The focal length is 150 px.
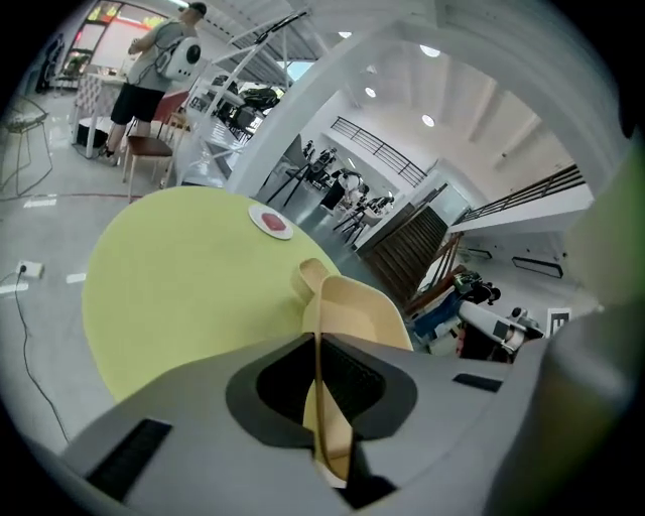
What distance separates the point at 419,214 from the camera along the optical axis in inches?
165.96

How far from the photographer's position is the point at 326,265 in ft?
1.68

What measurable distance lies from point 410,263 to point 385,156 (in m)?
4.77

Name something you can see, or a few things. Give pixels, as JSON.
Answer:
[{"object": "wall", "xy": [319, 402]}]

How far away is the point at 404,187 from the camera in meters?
5.05

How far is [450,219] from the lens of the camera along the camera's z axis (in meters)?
4.53

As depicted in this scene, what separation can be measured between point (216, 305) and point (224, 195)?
12.82 inches

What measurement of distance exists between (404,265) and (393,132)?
18.697 ft

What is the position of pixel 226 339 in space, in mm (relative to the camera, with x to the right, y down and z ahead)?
(-121, 107, 168)

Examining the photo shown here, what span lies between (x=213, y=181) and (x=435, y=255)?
4808 millimetres

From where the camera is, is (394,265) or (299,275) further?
(394,265)

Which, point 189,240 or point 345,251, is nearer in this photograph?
point 189,240

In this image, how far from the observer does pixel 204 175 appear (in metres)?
1.28

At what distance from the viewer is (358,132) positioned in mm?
5341

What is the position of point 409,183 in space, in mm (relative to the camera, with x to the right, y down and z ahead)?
(3479, -2852, 4972)

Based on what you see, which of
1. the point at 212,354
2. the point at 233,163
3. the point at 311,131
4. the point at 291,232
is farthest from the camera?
the point at 311,131

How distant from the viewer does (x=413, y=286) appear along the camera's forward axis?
271.4cm

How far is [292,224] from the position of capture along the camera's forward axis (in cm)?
54.5
